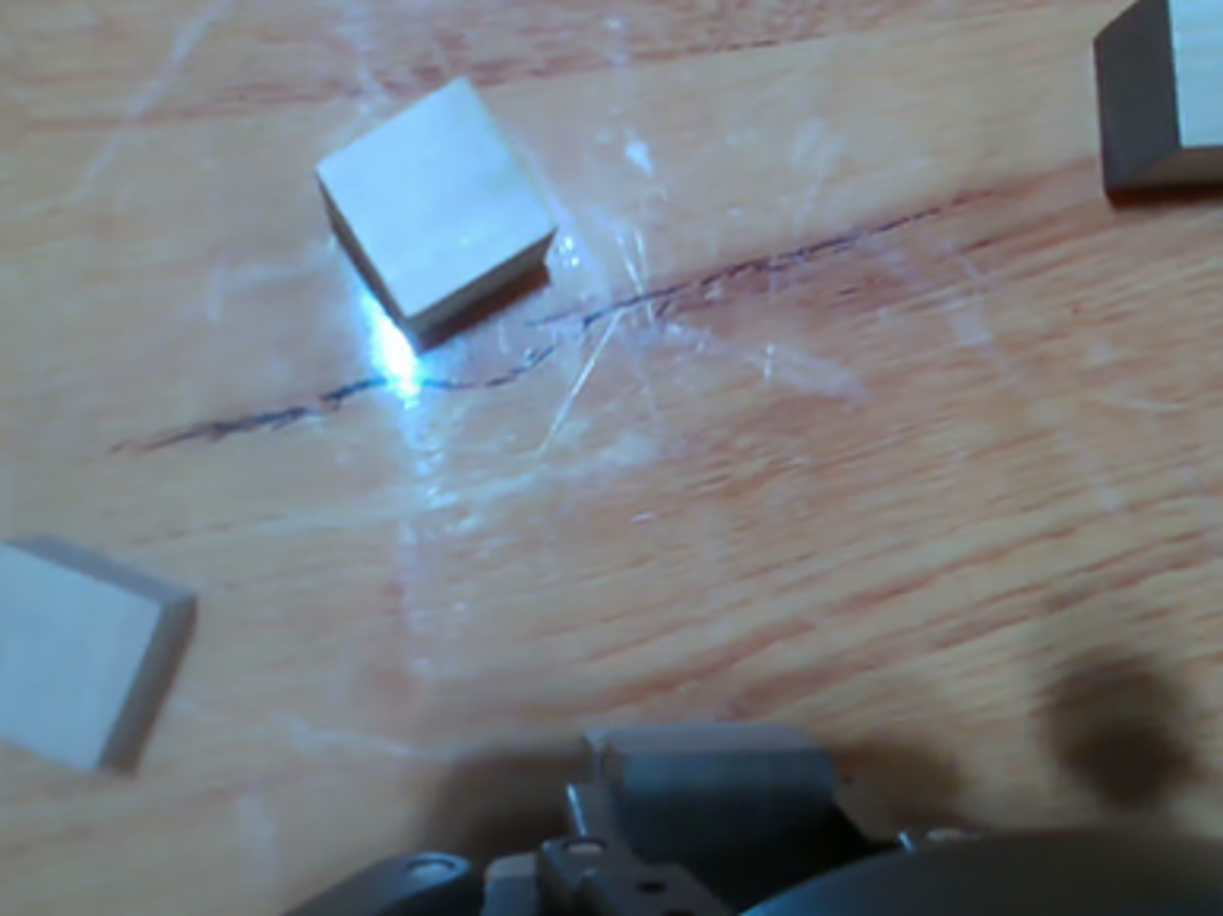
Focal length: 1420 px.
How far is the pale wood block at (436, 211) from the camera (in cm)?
23.2
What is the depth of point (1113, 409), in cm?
26.6
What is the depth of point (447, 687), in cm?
26.5
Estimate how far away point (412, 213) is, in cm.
23.6
